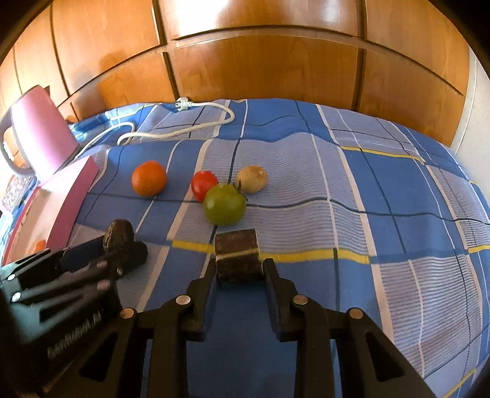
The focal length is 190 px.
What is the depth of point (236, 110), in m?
0.291
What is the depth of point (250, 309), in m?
0.107
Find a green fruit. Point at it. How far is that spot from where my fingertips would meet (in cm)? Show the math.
Where the fingertips would meet: at (242, 265), depth ≈ 12.9 cm
Green fruit: at (223, 205), depth ≈ 13.7 cm
Ahead = object depth − fingertip depth = 13.7 − 12.9 = 0.8 cm
Right of the fingertips ≈ -1.3 cm
Down from the fingertips ≈ -4.2 cm
Total distance = √(ahead² + right² + down²) = √(0.8² + (-1.3)² + (-4.2)²) = 4.5 cm
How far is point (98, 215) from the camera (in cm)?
17.3
